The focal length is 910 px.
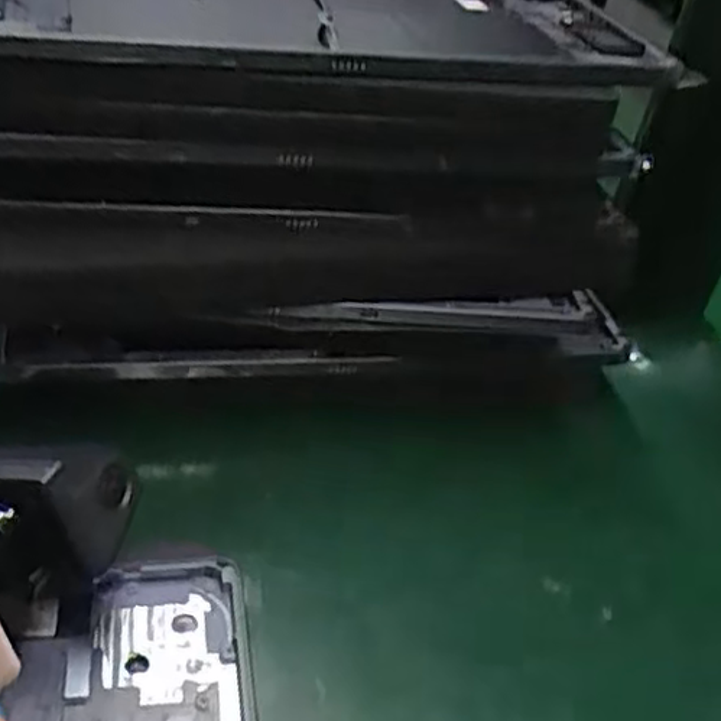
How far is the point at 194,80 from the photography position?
0.276 metres

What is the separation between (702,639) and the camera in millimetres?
327

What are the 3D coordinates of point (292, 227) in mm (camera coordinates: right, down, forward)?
(-25, -49, 334)

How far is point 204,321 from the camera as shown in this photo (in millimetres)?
325

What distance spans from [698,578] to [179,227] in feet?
0.769

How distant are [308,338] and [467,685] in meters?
0.134

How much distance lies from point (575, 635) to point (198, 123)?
21.0 centimetres

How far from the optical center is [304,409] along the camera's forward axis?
372mm

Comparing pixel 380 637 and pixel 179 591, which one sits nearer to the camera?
pixel 179 591

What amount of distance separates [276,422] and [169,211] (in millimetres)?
103

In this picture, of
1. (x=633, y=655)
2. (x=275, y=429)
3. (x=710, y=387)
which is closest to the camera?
(x=633, y=655)

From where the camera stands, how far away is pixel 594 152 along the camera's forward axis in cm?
33.3

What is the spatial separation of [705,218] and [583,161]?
0.153 m

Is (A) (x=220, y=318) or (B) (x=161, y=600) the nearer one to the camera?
(B) (x=161, y=600)

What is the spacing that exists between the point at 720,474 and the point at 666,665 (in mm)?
124

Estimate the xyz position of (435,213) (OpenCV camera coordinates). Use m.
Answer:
(0.027, -0.054, 0.336)

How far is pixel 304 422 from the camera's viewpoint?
373mm

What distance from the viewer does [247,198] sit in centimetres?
31.4

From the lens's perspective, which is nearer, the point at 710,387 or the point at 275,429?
the point at 275,429

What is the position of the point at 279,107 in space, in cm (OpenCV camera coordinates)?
(-2.6, -8.0, 28.5)

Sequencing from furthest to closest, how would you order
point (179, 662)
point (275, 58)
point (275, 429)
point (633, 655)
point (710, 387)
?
point (710, 387), point (275, 429), point (633, 655), point (275, 58), point (179, 662)

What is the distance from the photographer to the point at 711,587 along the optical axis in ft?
1.146

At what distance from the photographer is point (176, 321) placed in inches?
12.69
